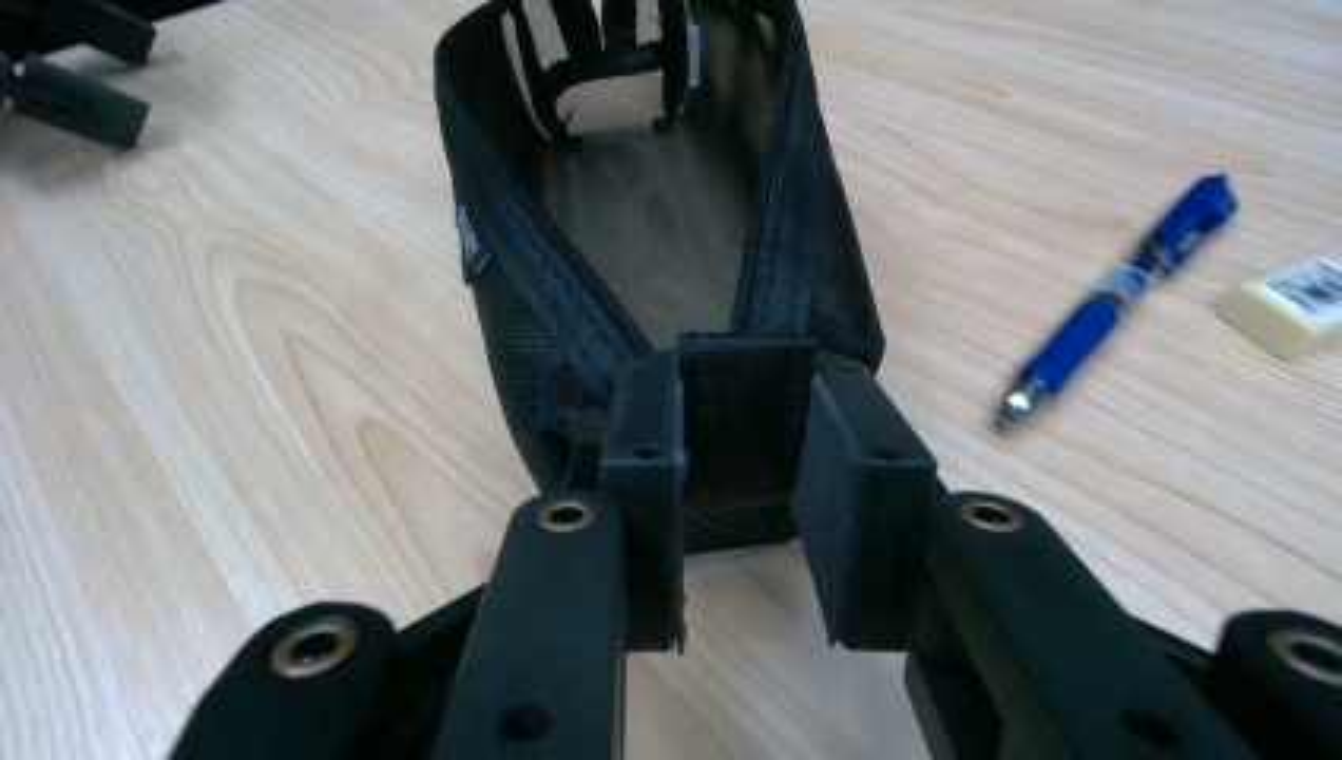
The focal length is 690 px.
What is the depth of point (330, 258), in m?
0.241
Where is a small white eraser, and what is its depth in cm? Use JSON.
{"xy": [1283, 308], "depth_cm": 18.5}
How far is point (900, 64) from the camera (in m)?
0.318
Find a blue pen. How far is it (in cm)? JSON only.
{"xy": [1204, 207], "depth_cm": 22.0}
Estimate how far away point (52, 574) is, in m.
0.164
